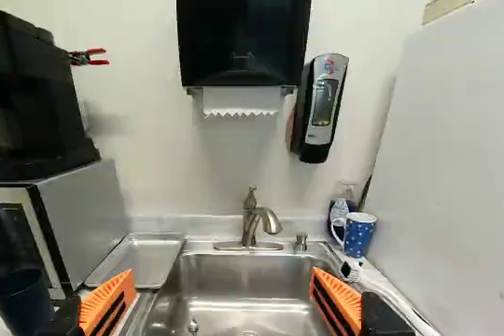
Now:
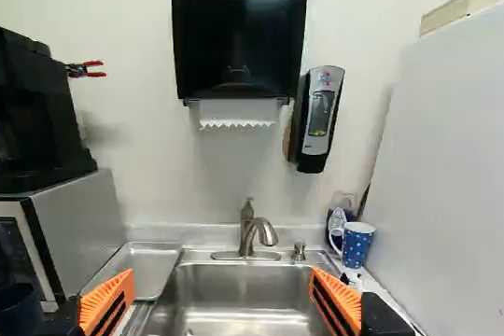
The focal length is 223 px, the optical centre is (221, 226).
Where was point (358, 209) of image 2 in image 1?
[360, 199]
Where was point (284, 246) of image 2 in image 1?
[286, 237]
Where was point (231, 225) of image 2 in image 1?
[233, 215]
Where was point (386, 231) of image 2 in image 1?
[388, 220]
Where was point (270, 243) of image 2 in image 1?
[273, 231]
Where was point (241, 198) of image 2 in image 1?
[243, 188]
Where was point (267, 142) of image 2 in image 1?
[270, 131]
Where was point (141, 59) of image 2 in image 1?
[143, 47]
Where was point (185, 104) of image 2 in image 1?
[188, 92]
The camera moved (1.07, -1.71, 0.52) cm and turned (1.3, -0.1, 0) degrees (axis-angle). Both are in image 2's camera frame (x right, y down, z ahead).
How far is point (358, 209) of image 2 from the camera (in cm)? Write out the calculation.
In image 1: (360, 199)
Lens distortion: small
Without the rotation = (360, 199) rotated by (-1.3, 0.1, 0) degrees = (360, 204)
Shift in y = 204 - 209 = -5 px, too small to triangulate
Estimated depth ≈ 81.8 cm
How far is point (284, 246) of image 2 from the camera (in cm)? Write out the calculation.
In image 1: (286, 237)
Lens distortion: small
Without the rotation = (286, 237) rotated by (-1.3, 0.1, 0) degrees = (287, 242)
Shift in y = 242 - 246 = -4 px, too small to triangulate
Estimated depth ≈ 89.6 cm
